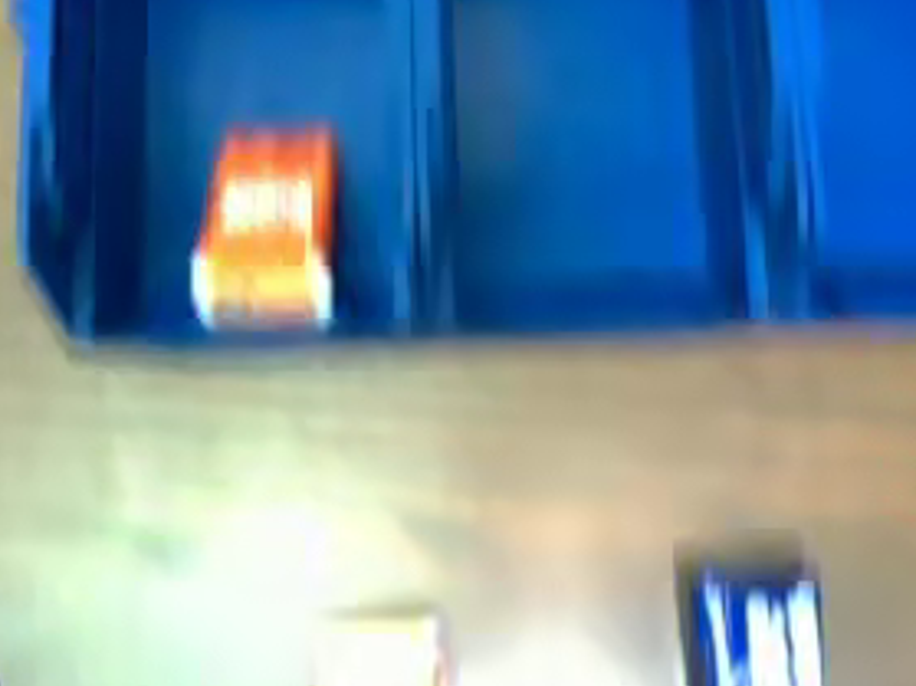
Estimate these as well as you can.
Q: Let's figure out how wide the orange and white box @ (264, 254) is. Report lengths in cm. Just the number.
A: 3.3
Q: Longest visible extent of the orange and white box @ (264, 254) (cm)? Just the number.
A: 5.3
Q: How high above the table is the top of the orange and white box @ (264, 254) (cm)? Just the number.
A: 5.8
